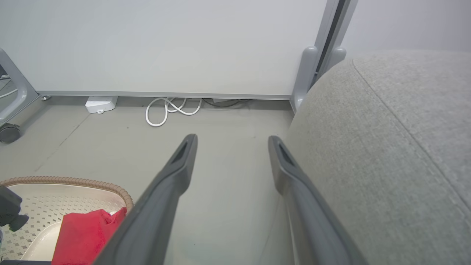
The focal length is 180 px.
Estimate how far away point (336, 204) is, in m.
0.163
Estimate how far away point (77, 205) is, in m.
0.332
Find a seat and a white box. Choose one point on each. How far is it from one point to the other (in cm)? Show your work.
Seat: pixel (386, 147), depth ≈ 13.6 cm
White box: pixel (100, 103), depth ≈ 64.9 cm
Difference across the image ≈ 61.8 cm
Depth difference = 64.9 - 13.6 = 51.3 cm
Distance = sqrt(difference across the image^2 + depth difference^2) = sqrt(61.8^2 + 51.3^2) = 80.3 cm
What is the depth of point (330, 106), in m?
0.209
